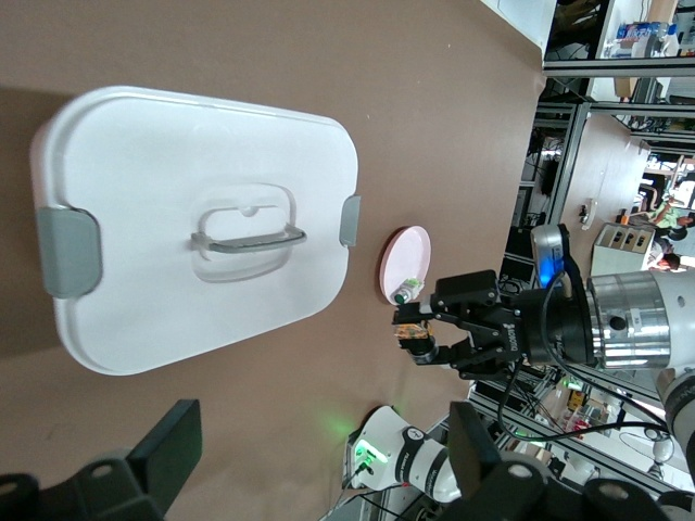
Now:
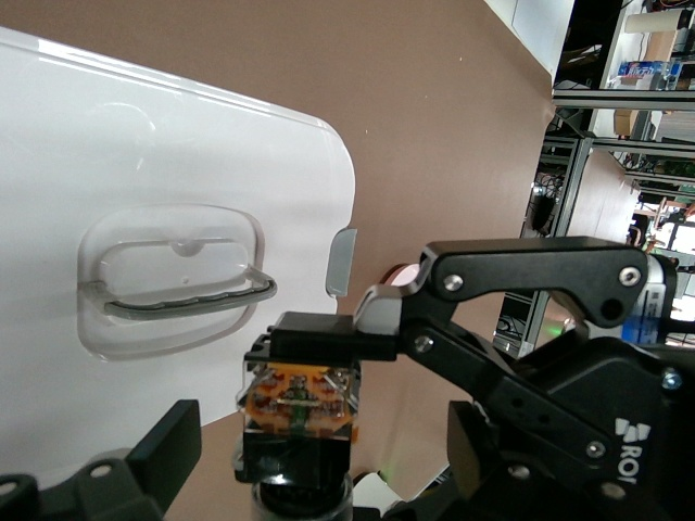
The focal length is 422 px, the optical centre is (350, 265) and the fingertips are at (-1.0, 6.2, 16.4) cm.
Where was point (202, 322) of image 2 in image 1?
[259, 261]
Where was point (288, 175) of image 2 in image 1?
[309, 160]
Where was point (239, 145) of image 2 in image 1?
[277, 142]
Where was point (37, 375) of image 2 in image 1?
[172, 289]
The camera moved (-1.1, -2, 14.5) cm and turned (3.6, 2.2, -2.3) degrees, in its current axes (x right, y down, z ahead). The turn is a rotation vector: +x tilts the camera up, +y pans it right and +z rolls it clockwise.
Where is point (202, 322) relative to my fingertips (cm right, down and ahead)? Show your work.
Match in image 1: (259, 261)
Lens distortion: small
Corrected for the turn = (259, 261) rotated by (-3.6, -2.2, 2.3) degrees = (241, 284)
Disparity in x = 241 - 202 = 39 px
Pixels from centre = 241 - 350 = -109 px
Depth = (focal length * move right - pixels from centre * move ahead) / disparity = (422 * (-1.1) - (-109) * 14.5) / 39 = (-464.2 - (-1580.5)) / 39 = 1116.3 / 39 = 28.6 cm
Right of the camera = (x - centre x) * depth / focal length = (202 - 350) * 28.6 / 422 = -10.0 cm
Down from the camera = (y - centre y) * depth / focal length = (322 - 265) * 28.6 / 422 = 3.9 cm
From the fingertips = (right, down, depth) - fingertips = (-10.0, 3.9, 28.6) - (-1.0, 6.2, 16.4) = (-9.0, -2.3, 12.2) cm
Would the fingertips close on that exact spot? no
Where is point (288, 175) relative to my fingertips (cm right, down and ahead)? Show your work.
Match in image 1: (309, 160)
Lens distortion: small, but the point shifts too little to triangulate reliably
Depth by eye: about 30.9 cm
Right of the camera = (x - centre x) * depth / focal length = (288 - 350) * 30.9 / 422 = -4.5 cm
Down from the camera = (y - centre y) * depth / focal length = (175 - 265) * 30.9 / 422 = -6.6 cm
From the fingertips = (right, down, depth) - fingertips = (-4.5, -6.6, 30.9) - (-1.0, 6.2, 16.4) = (-3.5, -12.8, 14.5) cm
Would the fingertips close on that exact spot? no
